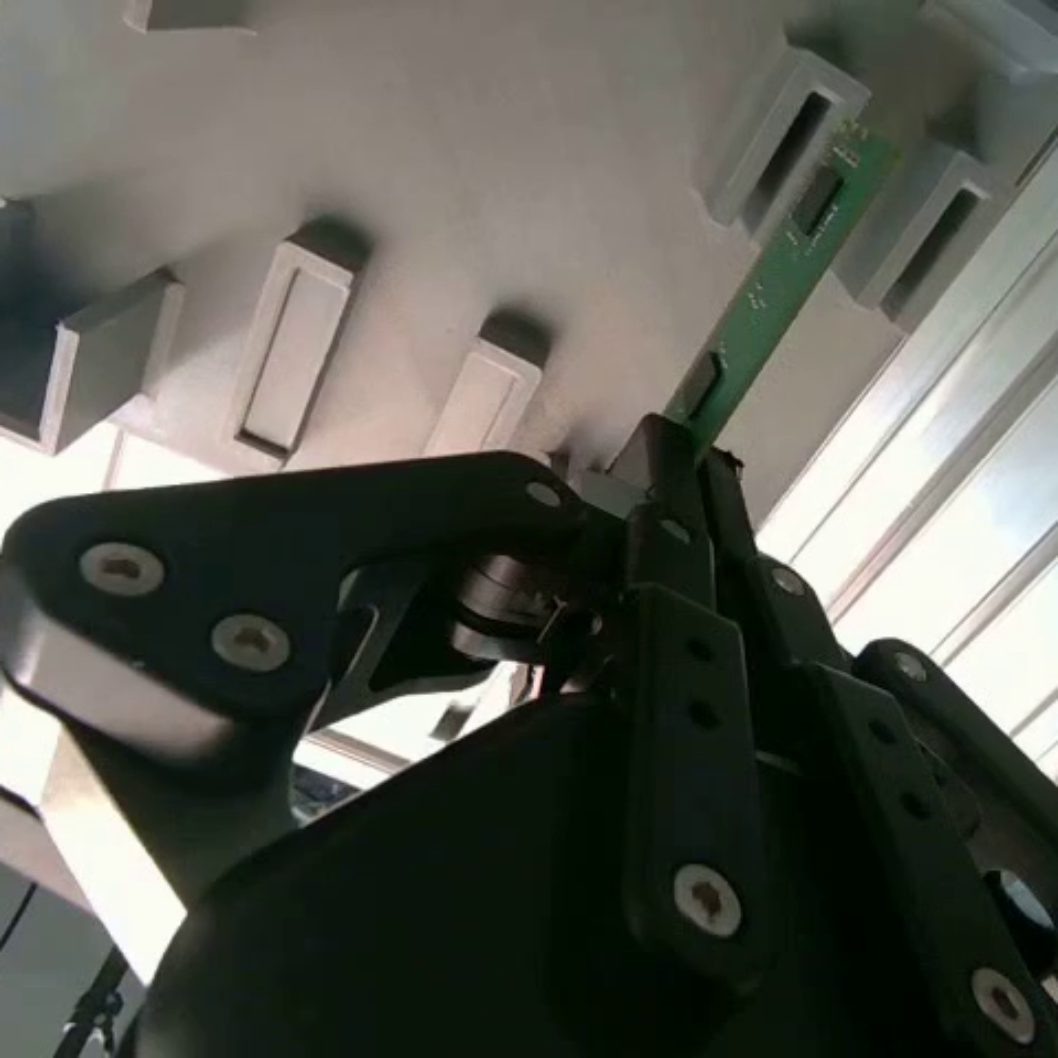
The z-distance from the camera to the green strip at (x=794, y=258) is 15.7 cm.
Measured along its longest side, the green strip at (x=794, y=258) is about 5.9 cm.
